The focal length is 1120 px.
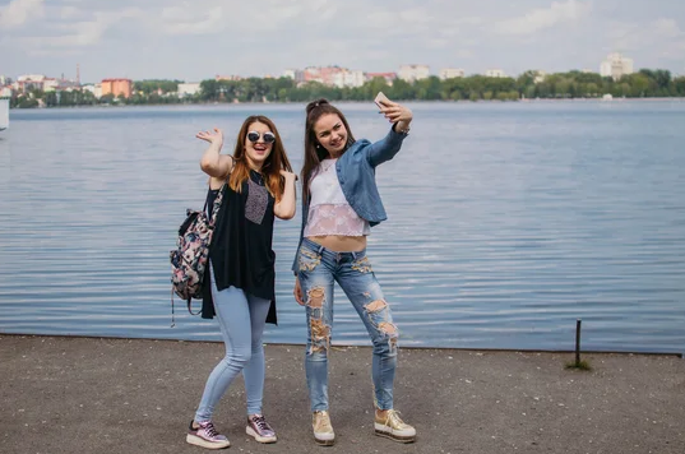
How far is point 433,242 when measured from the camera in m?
19.1

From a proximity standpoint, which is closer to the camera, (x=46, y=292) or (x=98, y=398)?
(x=98, y=398)

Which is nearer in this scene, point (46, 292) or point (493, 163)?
point (46, 292)

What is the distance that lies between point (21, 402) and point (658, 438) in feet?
12.1

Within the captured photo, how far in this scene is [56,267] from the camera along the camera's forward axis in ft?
53.1

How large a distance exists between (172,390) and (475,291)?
7196 mm

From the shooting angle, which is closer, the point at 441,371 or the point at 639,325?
the point at 441,371

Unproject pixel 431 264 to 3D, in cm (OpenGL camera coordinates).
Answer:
(129, -54, -1621)

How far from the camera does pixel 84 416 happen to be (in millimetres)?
6433

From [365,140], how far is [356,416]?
64.8 inches

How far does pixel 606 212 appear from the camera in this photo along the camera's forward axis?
25530mm

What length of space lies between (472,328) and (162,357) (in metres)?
4.38

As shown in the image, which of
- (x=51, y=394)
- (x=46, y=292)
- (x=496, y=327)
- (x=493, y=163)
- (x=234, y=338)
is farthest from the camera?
(x=493, y=163)

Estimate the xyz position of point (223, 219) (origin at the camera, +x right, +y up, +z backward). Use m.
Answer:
(-0.61, 0.04, -5.81)

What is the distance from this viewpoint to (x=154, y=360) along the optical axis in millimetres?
7718

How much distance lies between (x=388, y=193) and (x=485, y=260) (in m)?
14.5

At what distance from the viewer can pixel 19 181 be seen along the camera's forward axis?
37.3m

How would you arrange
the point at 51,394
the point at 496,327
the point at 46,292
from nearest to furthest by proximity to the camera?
the point at 51,394, the point at 496,327, the point at 46,292

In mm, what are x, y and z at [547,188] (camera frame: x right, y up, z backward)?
(6127, 1161, -33592)

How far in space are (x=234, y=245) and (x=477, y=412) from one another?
5.96 ft

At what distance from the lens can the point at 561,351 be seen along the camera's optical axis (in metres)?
7.97

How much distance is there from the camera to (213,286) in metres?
5.83

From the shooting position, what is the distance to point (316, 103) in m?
6.00
